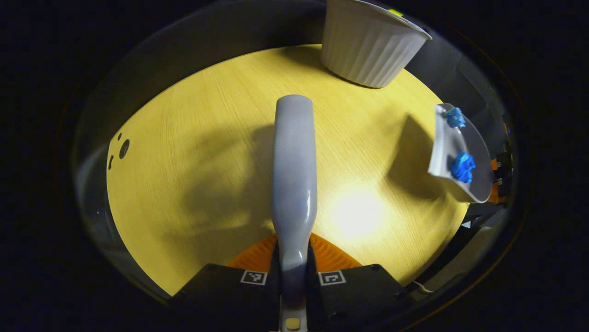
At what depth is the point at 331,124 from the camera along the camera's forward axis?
208 millimetres

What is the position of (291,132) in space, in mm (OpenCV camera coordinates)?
(-1, -31, 108)

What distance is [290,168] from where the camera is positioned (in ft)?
0.33

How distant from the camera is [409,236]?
16.6cm

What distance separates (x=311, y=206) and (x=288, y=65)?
318 mm

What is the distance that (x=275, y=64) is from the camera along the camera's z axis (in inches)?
9.57

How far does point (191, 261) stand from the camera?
129mm

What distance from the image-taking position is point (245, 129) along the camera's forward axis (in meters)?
0.19

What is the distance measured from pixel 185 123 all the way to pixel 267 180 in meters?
0.18

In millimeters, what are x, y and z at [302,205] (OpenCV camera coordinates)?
(6, 28, 95)

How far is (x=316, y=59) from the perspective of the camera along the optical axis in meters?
0.27

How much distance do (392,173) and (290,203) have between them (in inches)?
7.39

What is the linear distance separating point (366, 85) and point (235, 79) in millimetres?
271

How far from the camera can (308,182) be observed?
10.1 centimetres

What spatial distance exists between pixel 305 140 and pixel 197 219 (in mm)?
172

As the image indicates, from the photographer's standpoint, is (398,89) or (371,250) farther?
(398,89)

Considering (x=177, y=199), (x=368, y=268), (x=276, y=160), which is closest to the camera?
(x=368, y=268)

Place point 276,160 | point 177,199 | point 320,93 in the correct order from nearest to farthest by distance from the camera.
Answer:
1. point 276,160
2. point 177,199
3. point 320,93

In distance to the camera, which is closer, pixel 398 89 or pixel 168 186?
pixel 168 186

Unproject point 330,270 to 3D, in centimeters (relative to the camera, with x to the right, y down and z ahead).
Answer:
(2.3, 7.2, 6.9)

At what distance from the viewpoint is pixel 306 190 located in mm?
98

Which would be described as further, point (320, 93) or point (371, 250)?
point (320, 93)

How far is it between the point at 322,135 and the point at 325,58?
0.721 feet
